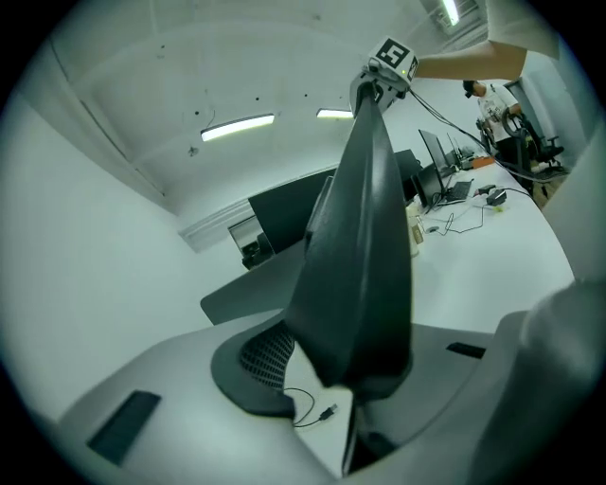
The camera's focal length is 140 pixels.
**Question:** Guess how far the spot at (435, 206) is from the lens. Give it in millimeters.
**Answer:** Maybe 760 mm.

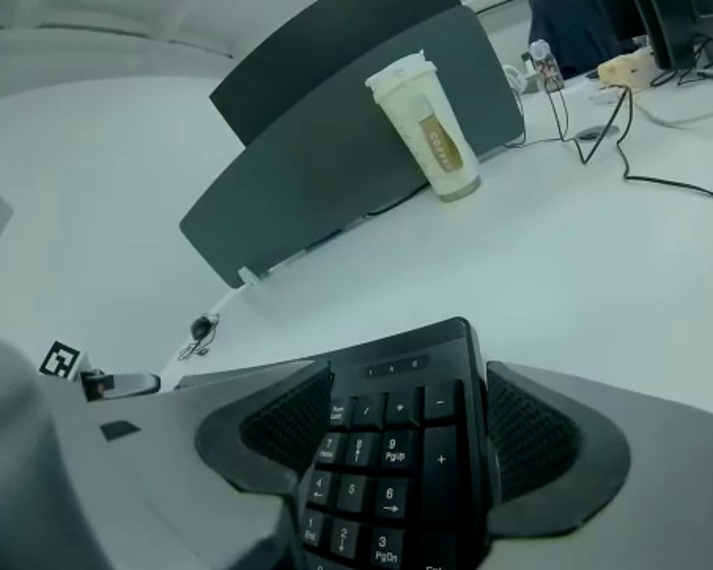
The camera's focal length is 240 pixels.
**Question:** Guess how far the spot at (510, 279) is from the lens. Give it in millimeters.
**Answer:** Maybe 149 mm.

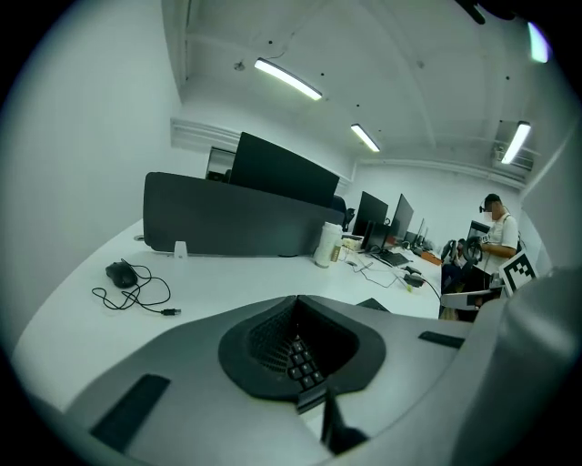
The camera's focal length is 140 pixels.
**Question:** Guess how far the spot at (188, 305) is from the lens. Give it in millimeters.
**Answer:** Maybe 222 mm.

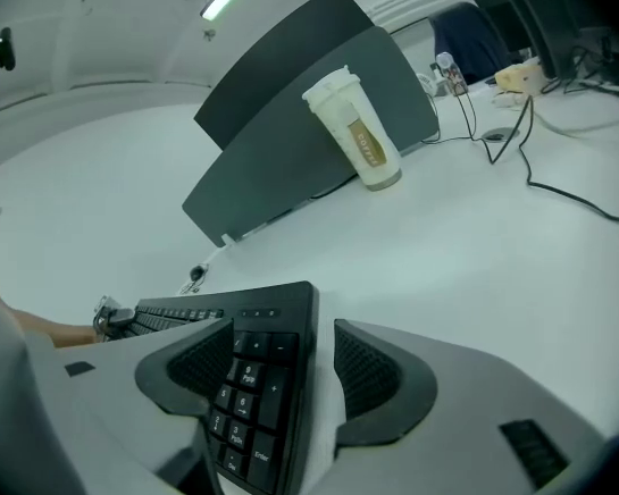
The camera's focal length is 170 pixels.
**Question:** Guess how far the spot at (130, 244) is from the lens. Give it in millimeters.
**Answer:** Maybe 747 mm.

